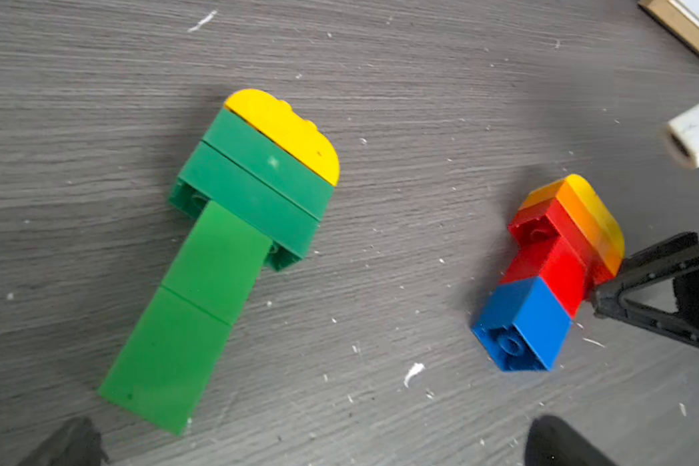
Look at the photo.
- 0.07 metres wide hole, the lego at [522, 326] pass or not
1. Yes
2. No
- 1.
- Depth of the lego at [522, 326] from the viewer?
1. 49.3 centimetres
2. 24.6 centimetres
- 2.
